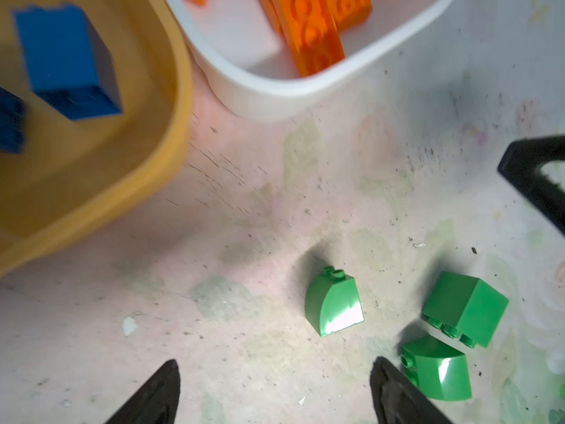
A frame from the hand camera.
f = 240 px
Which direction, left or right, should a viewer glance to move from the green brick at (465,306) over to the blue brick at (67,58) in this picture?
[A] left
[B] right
[A] left
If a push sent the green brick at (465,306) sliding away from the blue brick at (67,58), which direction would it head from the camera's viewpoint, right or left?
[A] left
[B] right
[B] right
